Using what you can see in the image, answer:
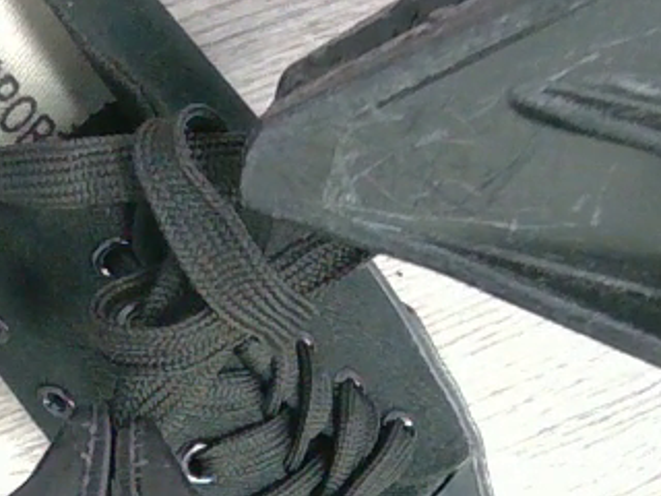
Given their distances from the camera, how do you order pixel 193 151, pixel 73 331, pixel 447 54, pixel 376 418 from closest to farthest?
pixel 447 54 → pixel 193 151 → pixel 73 331 → pixel 376 418

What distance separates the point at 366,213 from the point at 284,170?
12mm

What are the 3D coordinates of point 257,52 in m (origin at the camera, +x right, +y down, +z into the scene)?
(-0.019, -0.047, 0.222)

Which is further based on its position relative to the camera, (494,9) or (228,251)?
(228,251)

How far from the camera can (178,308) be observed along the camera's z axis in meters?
0.14

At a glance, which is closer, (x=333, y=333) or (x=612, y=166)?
(x=612, y=166)

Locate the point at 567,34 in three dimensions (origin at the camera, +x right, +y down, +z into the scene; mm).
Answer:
(25, -23, 107)

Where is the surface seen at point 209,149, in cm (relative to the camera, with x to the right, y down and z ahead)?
(-1.8, -1.4, 13.3)

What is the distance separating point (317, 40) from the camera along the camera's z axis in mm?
229

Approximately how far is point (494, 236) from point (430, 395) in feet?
0.33

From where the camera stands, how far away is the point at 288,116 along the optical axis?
4.53 inches

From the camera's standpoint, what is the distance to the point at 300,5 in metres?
0.23

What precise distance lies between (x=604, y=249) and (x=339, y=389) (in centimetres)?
8.6

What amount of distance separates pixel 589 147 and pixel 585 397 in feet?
0.60

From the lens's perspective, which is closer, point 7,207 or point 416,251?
point 416,251

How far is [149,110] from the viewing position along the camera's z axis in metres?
0.16

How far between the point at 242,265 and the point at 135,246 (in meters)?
0.03

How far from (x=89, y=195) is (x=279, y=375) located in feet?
0.20

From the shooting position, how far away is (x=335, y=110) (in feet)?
0.37

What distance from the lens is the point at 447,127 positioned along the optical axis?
113 mm

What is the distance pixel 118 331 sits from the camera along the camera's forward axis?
14.9 centimetres

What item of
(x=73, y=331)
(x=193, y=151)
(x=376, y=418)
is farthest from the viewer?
(x=376, y=418)

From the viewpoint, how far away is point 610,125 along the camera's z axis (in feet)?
0.36
